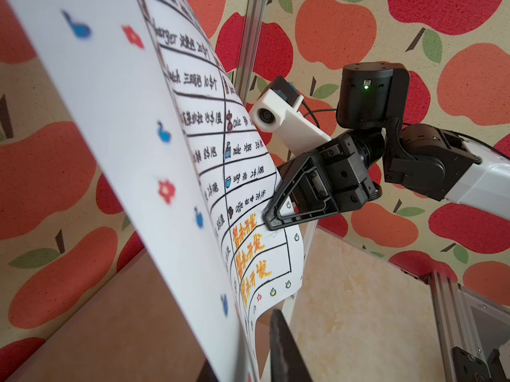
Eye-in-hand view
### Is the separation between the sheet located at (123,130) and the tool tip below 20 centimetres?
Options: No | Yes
Yes

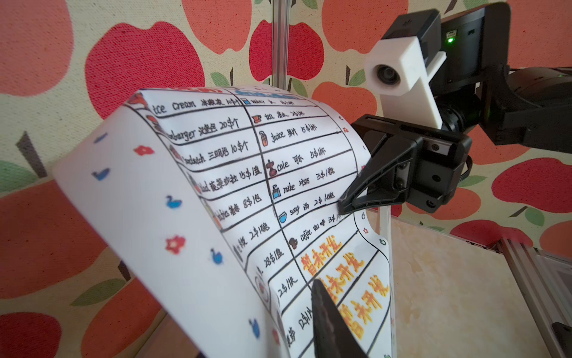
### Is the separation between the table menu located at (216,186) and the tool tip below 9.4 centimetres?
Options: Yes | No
Yes

